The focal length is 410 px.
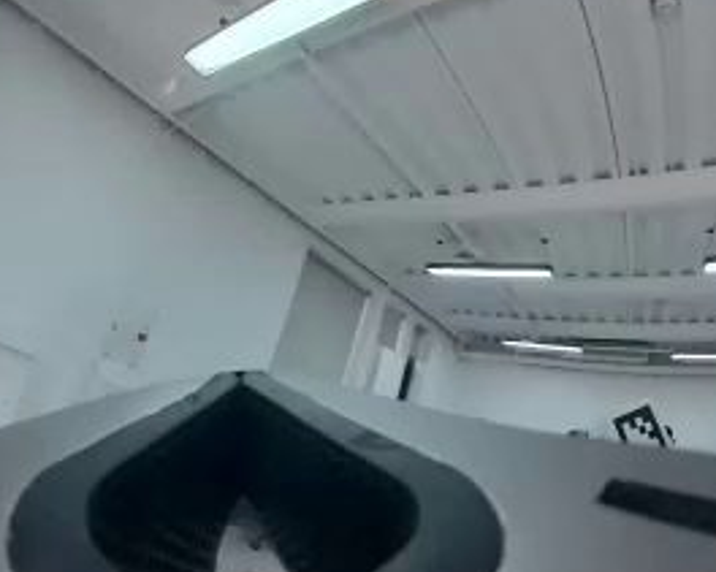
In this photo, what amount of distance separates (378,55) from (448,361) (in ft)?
19.018

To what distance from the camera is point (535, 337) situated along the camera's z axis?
6.308 metres

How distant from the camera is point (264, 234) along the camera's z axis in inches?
156.69

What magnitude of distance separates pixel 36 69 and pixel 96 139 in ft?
2.282

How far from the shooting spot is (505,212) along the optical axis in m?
3.236

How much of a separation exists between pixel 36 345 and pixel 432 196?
3329 mm

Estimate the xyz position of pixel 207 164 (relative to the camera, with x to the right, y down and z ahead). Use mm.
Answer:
(-1305, -1058, 3321)

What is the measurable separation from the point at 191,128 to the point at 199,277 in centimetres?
129.9

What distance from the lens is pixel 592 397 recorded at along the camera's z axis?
233.05 inches

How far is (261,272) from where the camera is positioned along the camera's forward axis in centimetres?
398.8

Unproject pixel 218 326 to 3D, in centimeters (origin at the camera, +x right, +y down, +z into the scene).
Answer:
(-123.1, 40.2, 360.8)

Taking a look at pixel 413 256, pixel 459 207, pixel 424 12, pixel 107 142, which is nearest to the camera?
pixel 424 12

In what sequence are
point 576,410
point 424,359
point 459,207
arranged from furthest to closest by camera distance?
point 424,359
point 576,410
point 459,207

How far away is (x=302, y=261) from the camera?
4.477m

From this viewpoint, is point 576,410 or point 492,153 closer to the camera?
point 492,153

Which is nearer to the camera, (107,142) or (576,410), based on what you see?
(107,142)

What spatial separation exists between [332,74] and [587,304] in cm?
454.1

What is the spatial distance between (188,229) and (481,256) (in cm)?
299.1

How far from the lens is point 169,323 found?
3.180 metres

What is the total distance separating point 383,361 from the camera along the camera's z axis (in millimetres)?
6126

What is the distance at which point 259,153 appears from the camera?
3497 mm

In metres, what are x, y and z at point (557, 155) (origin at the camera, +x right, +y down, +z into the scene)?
(1.384, -0.811, 2.705)

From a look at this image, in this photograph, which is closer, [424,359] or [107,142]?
[107,142]
